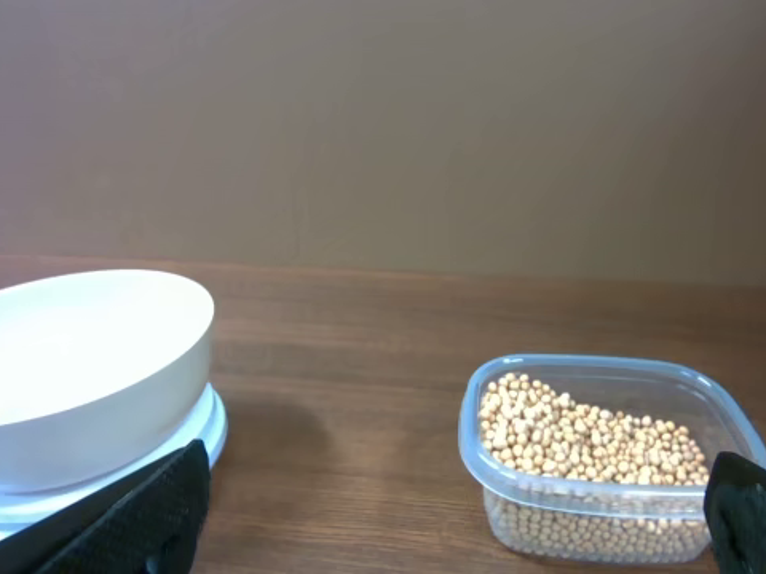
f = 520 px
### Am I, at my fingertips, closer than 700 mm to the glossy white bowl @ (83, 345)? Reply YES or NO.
YES

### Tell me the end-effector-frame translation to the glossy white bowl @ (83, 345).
left: 265 mm / down: 116 mm / forward: 236 mm

